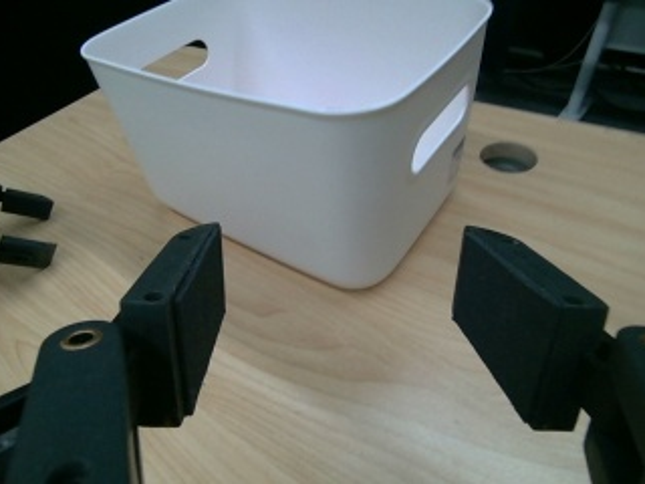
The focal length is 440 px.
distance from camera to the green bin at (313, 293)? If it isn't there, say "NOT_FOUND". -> NOT_FOUND
